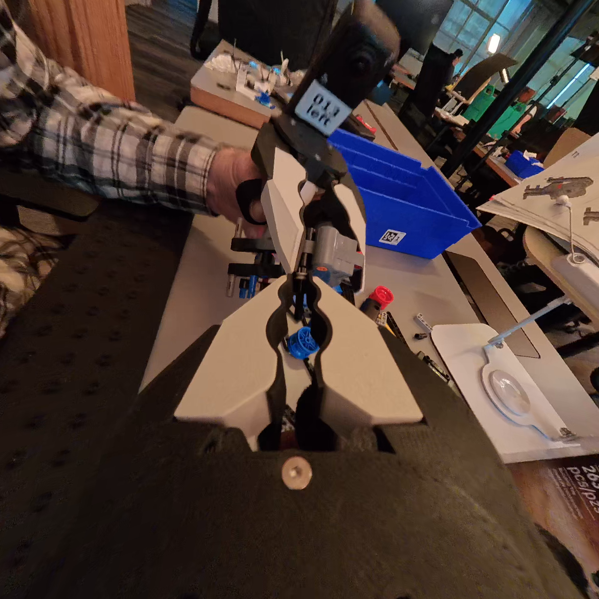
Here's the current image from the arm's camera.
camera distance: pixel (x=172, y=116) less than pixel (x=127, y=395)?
no
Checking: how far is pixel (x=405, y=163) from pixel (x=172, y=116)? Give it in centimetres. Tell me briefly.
My estimate is 216.7 cm.
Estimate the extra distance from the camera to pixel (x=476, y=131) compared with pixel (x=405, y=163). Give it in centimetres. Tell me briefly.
30.9 cm farther.
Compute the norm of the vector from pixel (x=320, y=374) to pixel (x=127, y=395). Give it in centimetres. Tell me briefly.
About 19.0 cm, straight-line.
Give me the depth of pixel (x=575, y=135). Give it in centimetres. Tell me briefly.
Approximately 145.7 cm.
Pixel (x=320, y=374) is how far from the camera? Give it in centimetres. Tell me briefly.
The camera is 7.5 cm from pixel (x=320, y=374).
